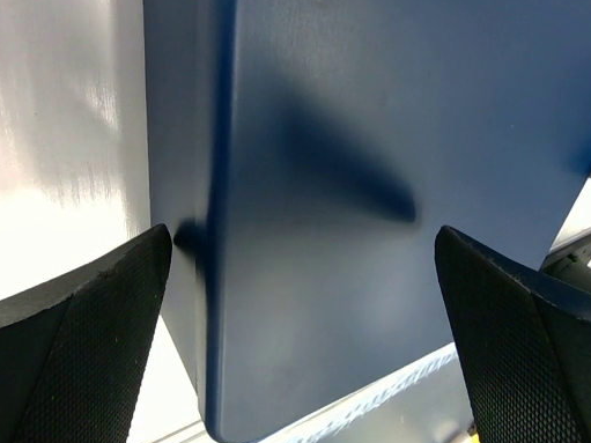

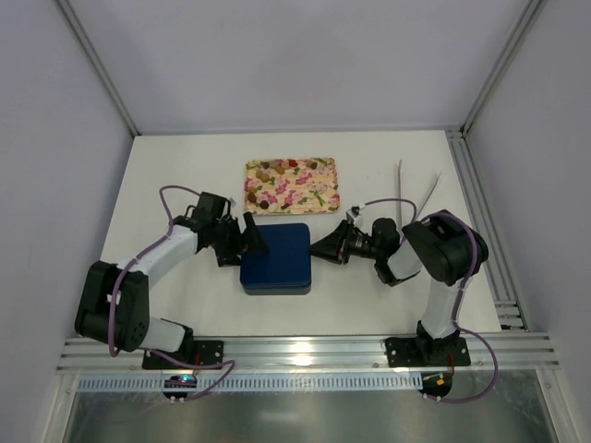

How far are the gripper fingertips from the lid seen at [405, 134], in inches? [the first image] 1.9 inches
